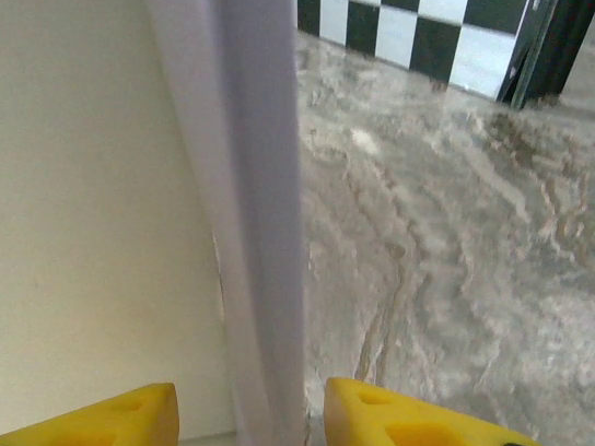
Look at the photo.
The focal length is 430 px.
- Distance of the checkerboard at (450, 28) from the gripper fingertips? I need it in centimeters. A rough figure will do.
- 31 centimeters
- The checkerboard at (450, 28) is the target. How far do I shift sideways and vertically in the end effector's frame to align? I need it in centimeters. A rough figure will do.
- right by 14 centimeters, up by 8 centimeters
